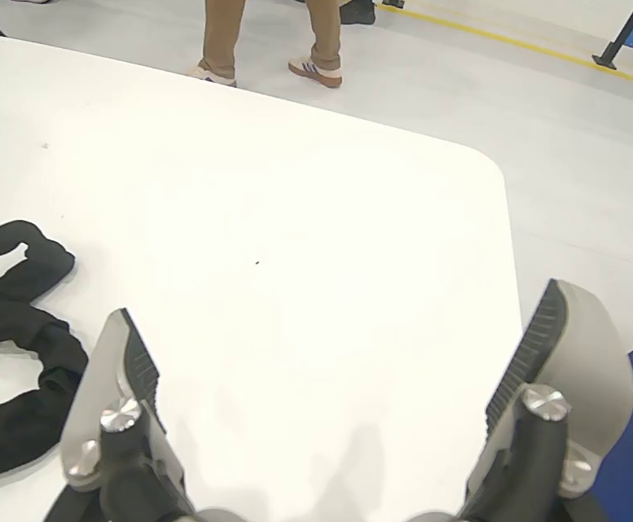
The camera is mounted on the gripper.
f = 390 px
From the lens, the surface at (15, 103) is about 42.2 centimetres away.
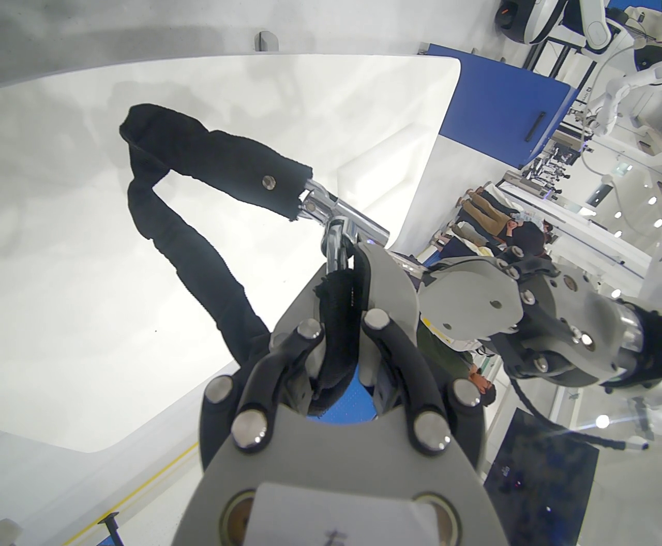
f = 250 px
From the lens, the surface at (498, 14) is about 169.3 centimetres away.
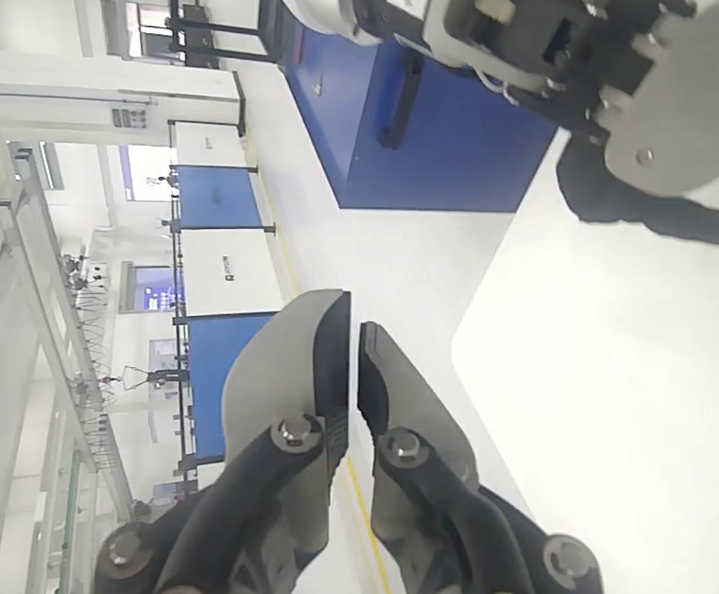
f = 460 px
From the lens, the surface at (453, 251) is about 196.9 centimetres away.
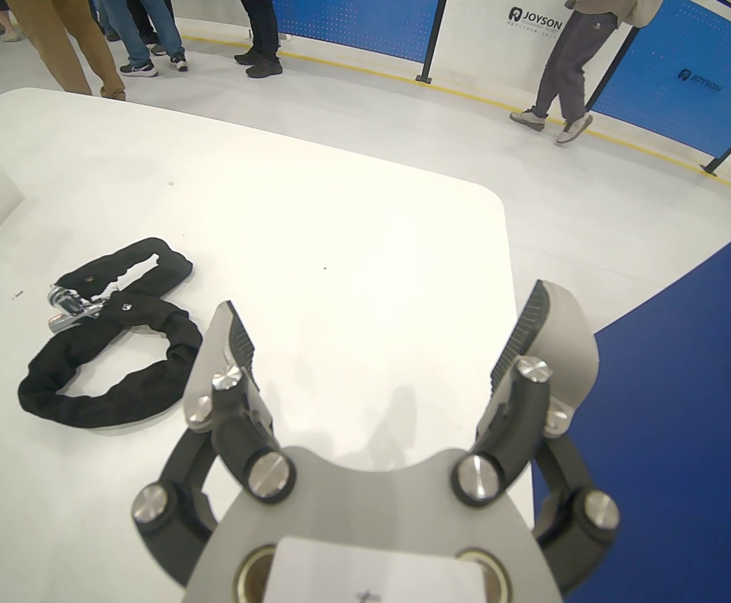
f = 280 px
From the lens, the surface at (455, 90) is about 232.4 centimetres away.
